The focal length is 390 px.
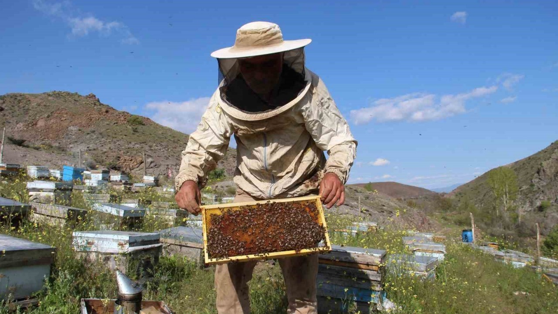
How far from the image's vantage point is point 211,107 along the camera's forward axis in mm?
3068

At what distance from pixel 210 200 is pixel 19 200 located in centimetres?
465

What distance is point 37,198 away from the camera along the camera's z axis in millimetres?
8484

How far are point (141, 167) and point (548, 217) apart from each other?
113 feet

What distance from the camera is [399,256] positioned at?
211 inches

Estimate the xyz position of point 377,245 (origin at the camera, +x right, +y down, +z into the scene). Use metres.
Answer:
(1.63, 1.47, 6.53)

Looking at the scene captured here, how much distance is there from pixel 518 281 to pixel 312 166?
6.62 metres

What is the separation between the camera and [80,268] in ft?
14.2

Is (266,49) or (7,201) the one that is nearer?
(266,49)

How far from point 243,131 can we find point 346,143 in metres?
0.78

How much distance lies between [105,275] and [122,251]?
0.31 meters

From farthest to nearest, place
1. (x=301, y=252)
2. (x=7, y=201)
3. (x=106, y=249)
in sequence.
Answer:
1. (x=7, y=201)
2. (x=106, y=249)
3. (x=301, y=252)

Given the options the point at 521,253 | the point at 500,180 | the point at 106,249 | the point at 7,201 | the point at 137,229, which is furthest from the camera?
the point at 500,180

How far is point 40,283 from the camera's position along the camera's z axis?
12.4ft

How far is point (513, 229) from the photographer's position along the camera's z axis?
24.8m

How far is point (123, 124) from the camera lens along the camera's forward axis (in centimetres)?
4881

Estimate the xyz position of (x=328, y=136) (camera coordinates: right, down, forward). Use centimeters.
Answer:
(37, -15, 294)

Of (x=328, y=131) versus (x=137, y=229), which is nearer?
(x=328, y=131)

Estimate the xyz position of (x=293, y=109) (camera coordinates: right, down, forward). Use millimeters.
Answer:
(103, -334, 2779)

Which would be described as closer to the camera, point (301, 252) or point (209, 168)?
point (301, 252)

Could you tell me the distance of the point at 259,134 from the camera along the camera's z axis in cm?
291

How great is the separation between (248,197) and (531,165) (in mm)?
55024

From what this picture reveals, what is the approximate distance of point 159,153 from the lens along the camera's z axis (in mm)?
39094
